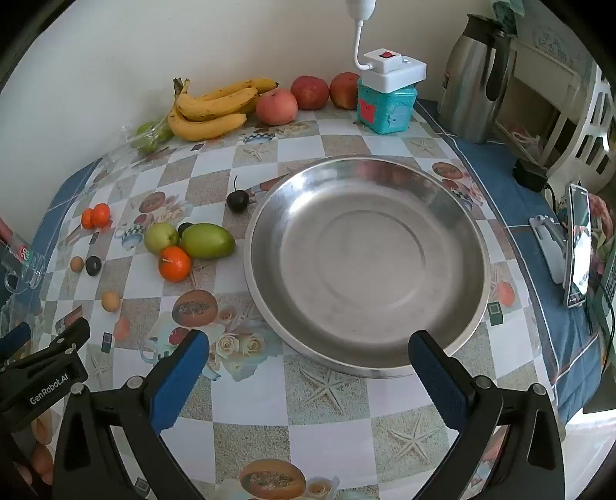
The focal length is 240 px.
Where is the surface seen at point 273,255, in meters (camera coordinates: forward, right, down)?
(0.223, -0.032, -0.009)

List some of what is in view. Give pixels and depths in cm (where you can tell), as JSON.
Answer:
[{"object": "white switch box", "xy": [392, 75], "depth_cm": 22.6}, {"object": "steel jug", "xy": [474, 73]}, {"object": "phone", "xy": [578, 246]}, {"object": "empty steel bowl", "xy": [366, 254], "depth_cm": 22.7}]

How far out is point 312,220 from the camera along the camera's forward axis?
9.78 inches

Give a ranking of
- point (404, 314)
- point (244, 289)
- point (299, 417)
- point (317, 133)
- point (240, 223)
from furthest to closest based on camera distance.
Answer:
point (317, 133), point (240, 223), point (244, 289), point (404, 314), point (299, 417)

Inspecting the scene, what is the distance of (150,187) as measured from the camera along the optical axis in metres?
0.307

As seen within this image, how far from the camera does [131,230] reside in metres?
0.270

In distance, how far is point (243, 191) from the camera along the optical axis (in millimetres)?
256

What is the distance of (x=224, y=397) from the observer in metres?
0.170

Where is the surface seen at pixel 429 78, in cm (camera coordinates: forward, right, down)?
(37.1, 28.9, -44.0)

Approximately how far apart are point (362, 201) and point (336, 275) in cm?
9.8

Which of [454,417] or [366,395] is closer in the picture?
[454,417]

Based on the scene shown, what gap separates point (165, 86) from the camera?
343 millimetres

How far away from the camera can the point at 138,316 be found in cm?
20.8

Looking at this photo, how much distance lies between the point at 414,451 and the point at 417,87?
65.4 centimetres

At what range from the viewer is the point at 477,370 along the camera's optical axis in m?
0.161

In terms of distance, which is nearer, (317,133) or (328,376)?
(328,376)

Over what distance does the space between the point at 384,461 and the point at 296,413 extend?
0.086 m

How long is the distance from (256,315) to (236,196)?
136mm
